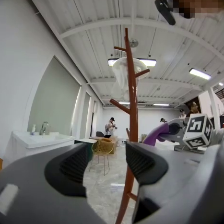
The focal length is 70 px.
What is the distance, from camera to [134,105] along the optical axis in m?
0.27

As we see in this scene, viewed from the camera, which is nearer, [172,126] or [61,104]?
[172,126]

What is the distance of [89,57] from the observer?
5.257ft

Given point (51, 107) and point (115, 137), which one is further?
point (115, 137)

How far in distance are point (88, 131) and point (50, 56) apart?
2940mm

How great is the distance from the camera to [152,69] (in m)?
1.92

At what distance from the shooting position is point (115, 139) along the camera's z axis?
3050 mm

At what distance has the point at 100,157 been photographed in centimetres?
215.7

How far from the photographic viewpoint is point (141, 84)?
2.83 meters

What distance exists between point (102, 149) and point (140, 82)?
2881 mm

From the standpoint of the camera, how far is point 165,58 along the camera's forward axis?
1.45 meters

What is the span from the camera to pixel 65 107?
1727 mm

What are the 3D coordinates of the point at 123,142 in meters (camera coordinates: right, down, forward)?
(0.734, 2.017, 4.556)

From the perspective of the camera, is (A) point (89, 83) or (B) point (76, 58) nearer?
(B) point (76, 58)

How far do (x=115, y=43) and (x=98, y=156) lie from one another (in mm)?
3239

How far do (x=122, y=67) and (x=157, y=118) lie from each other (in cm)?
495.4

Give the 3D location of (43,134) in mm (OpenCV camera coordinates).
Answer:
(-1206, 426, 957)

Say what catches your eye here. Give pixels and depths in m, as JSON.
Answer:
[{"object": "pole", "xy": [131, 129], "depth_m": 0.252}]
